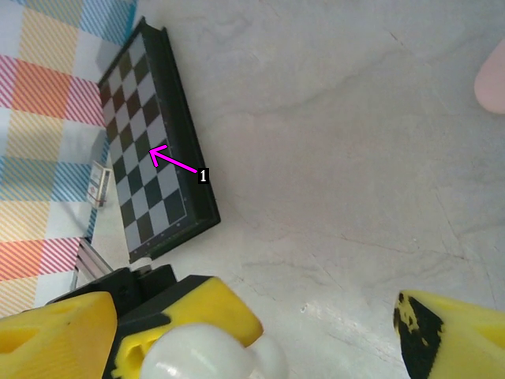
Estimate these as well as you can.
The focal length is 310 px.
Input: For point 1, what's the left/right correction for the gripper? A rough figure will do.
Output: left 149 millimeters
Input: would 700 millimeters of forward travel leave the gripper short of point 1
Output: no
